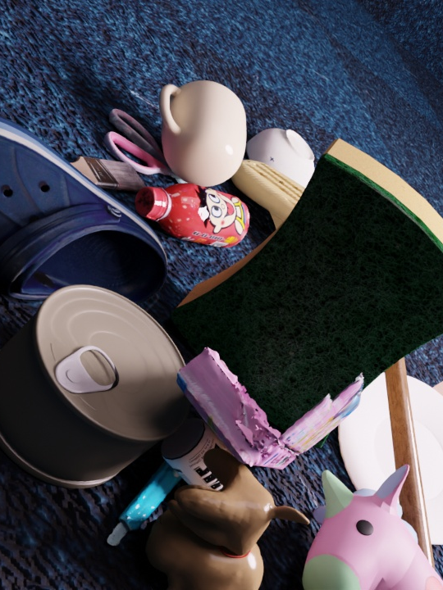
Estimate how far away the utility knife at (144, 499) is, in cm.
56.6
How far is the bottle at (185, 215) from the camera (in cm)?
81.6
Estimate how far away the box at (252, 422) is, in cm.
59.9
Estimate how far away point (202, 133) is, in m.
0.825
